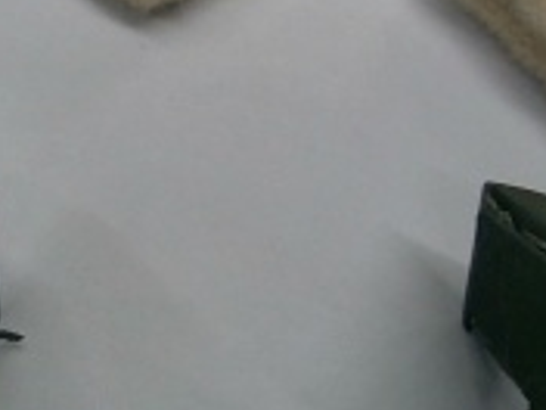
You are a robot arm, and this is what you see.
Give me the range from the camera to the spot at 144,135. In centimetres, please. 11.9 centimetres.
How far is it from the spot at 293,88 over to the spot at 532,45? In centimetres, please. 4.4 centimetres.
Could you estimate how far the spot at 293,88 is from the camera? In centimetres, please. 12.8 centimetres.
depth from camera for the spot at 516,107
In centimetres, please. 13.3 centimetres.
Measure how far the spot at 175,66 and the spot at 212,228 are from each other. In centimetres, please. 3.4 centimetres.
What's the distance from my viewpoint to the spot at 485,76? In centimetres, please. 13.5 centimetres.
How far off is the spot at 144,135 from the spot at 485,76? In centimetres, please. 6.6 centimetres.
